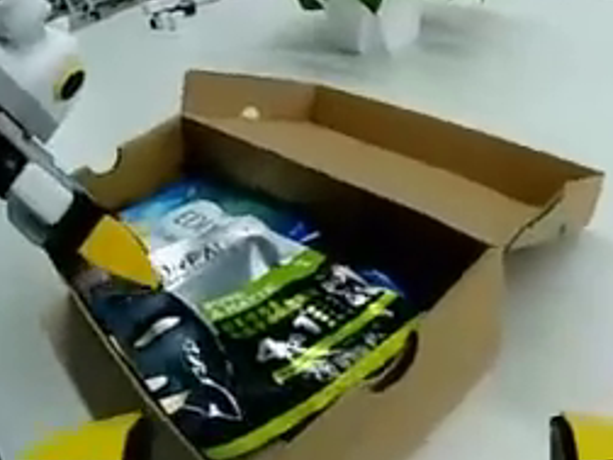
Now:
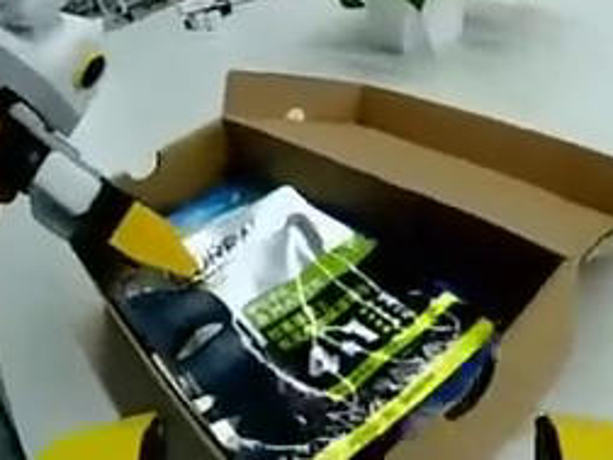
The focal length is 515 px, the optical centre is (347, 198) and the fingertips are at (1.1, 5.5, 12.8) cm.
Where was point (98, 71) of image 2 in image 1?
[77, 84]
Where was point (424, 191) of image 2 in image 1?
[368, 186]
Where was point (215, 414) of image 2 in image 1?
[166, 392]
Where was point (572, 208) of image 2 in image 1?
[510, 203]
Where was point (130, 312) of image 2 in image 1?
[94, 303]
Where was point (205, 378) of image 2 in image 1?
[160, 362]
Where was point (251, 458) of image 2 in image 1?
[194, 423]
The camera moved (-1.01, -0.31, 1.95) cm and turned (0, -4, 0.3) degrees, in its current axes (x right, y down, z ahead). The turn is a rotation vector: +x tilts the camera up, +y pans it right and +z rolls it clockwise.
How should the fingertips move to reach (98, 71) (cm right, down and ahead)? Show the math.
Match in image 1: (77, 84)
Lens distortion: too large to triangulate
Estimated depth ~ 27.8 cm
Right of the camera ~ -15.0 cm
Down from the camera ~ -7.7 cm
From the fingertips = (right, down, depth) - fingertips = (-15.0, -7.7, 27.8) - (1.1, 5.5, 12.8) = (-16.1, -13.2, 15.0) cm
Between the fingers? no
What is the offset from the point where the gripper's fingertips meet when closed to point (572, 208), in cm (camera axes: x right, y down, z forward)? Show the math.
Match in image 1: (510, 203)
Lens distortion: too large to triangulate
Estimated depth ~ 33.1 cm
Right of the camera ~ 15.6 cm
Down from the camera ~ 0.6 cm
From the fingertips = (right, down, depth) - fingertips = (15.6, 0.6, 33.1) - (1.1, 5.5, 12.8) = (14.5, -4.9, 20.3) cm
Between the fingers? no
